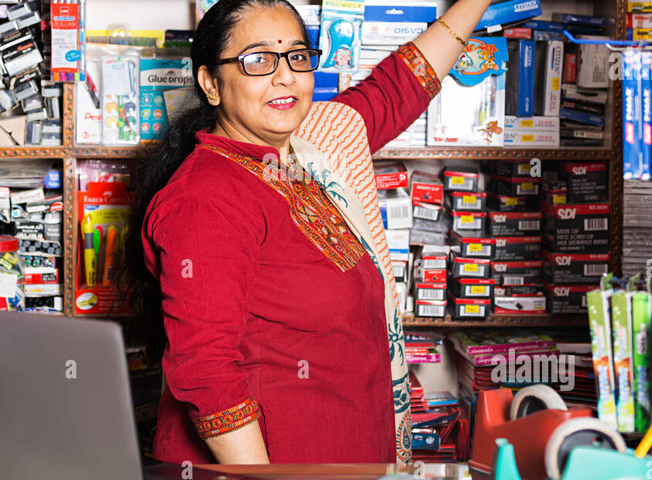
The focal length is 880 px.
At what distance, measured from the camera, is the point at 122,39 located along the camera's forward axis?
3.12 meters

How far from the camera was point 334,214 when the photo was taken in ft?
6.49

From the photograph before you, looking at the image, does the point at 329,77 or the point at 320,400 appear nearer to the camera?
the point at 320,400

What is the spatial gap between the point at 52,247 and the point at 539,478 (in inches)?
86.8

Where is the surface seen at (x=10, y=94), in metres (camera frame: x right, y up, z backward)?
(-1.09, 0.50, -3.01)

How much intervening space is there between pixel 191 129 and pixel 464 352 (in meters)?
1.50

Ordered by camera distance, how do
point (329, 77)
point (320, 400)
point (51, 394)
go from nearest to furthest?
point (51, 394) < point (320, 400) < point (329, 77)

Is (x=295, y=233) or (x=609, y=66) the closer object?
(x=295, y=233)

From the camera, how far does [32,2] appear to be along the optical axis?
3063 millimetres

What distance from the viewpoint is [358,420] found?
1.86m

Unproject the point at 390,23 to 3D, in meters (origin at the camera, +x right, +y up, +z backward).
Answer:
(0.22, 0.75, -3.04)

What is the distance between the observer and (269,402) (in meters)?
1.77

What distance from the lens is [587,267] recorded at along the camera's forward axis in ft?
10.1

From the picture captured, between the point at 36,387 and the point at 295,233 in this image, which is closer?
the point at 36,387

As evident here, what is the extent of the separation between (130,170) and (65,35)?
1.69 ft

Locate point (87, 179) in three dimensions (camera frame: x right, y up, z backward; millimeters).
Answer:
(-844, 213, -3087)

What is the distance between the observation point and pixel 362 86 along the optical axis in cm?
237

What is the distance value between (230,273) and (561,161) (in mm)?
1906

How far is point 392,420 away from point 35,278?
5.17 ft

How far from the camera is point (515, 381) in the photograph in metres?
3.14

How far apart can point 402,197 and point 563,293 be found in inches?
25.4

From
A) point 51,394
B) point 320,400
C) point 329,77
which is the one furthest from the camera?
point 329,77

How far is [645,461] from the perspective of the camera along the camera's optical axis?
1141 millimetres
